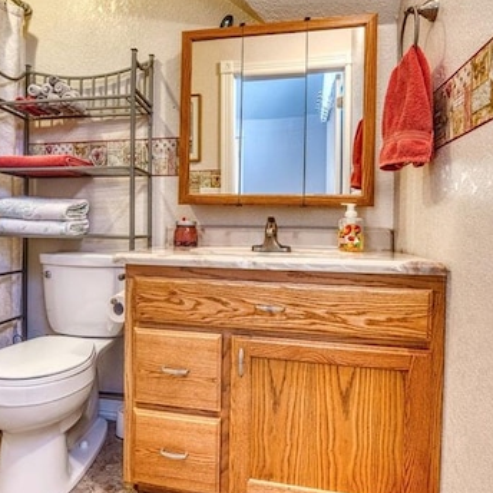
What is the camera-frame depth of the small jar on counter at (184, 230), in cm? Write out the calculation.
Opposite edges: (184, 217), (184, 247)
Actual span across the view ≈ 12.9 cm
Span in pixels = 247 - 217 = 30 px
Focal length ≈ 380 px
Depth = focal length × actual span / span in pixels = 380 × 12.9 / 30 = 163.4 cm
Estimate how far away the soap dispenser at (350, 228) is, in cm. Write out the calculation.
Opposite edges: (350, 203), (350, 252)
Actual span across the view ≈ 18.4 cm
Span in pixels = 252 - 203 = 49 px
Depth = focal length × actual span / span in pixels = 380 × 18.4 / 49 = 142.7 cm
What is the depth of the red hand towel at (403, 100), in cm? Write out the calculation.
Opposite edges: (413, 44), (404, 167)
Actual span across the view ≈ 34.8 cm
Span in pixels = √((413 - 404)² + (167 - 44)²) = 123 px
Depth = focal length × actual span / span in pixels = 380 × 34.8 / 123 = 107.5 cm
